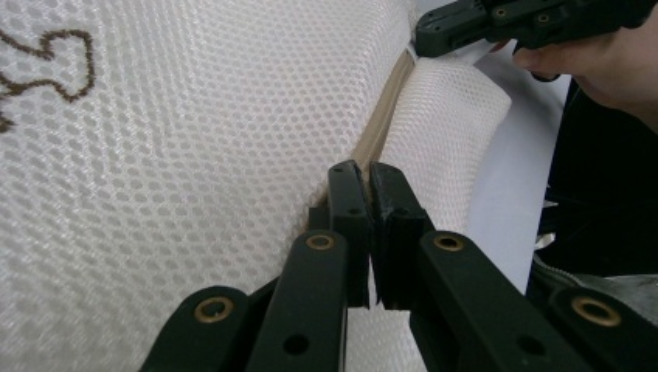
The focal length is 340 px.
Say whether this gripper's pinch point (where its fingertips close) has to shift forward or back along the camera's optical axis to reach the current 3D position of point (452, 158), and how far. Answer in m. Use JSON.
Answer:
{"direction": "forward", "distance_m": 0.073}

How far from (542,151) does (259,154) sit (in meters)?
0.261

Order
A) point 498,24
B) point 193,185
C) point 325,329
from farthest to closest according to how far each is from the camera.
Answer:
1. point 498,24
2. point 193,185
3. point 325,329

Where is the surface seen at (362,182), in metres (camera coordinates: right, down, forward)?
(0.010, -0.001, 0.103)

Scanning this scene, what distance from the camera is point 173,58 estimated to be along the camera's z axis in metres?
0.123

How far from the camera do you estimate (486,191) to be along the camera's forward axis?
22.3 centimetres

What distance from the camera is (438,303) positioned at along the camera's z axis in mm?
63

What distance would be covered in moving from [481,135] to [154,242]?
18.8 cm

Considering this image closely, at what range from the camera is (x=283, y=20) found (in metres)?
0.162

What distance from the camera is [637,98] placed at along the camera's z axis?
8.88 inches

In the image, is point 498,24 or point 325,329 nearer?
point 325,329

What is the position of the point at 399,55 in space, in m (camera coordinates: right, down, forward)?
(0.041, -0.077, 0.198)

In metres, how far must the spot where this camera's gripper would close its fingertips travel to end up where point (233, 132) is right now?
0.048

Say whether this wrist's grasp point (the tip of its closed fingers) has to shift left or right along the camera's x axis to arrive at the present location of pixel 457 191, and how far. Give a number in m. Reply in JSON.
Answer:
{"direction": "right", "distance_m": 0.058}

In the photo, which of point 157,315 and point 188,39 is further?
point 188,39

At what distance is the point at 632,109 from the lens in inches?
9.43

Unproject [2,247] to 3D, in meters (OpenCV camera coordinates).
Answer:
(-0.080, 0.015, 0.082)

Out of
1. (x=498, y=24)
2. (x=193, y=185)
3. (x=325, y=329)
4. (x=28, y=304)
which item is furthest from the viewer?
(x=498, y=24)

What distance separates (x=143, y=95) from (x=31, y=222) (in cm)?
5.1

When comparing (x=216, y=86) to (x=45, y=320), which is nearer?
(x=45, y=320)

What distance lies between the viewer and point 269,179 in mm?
117

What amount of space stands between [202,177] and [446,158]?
130mm

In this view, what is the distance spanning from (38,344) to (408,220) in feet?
0.286

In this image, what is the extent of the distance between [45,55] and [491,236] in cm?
23.1

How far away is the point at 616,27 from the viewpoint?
189mm

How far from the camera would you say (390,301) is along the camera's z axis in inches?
3.26

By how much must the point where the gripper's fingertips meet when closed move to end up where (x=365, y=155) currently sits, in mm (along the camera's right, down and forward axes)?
(6, -15, 37)
